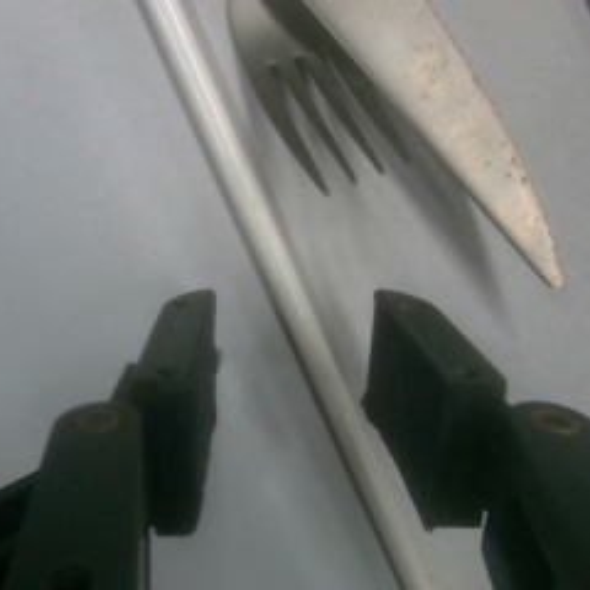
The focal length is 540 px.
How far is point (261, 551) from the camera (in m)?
0.126
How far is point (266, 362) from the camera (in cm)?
12.4
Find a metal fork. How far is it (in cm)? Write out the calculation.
Position in the image: (291, 55)
Endpoints: (266, 112), (351, 59)
Span in the image = sqrt((351 - 266)**2 + (112 - 59)**2) = 100 px
Actual span ~ 2.1 cm
Depth = focal length * actual span / span in the image = 540 * 2.1 / 100 = 11.3 cm
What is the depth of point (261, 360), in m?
0.124
